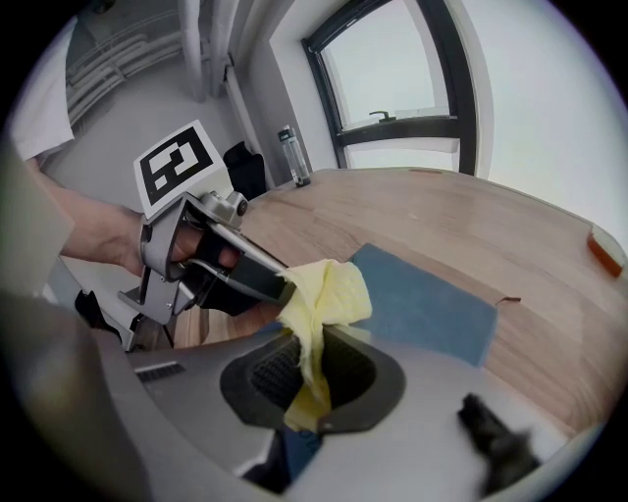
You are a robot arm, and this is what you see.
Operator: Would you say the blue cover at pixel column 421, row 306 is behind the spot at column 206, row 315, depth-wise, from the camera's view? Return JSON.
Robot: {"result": false}
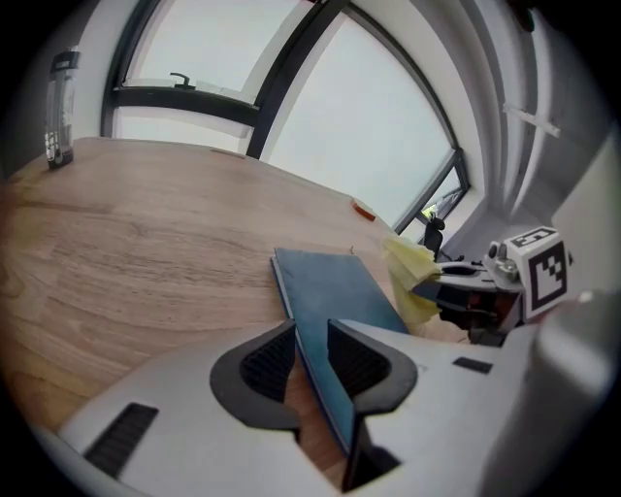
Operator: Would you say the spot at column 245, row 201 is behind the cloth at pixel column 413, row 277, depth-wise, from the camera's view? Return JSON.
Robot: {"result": true}
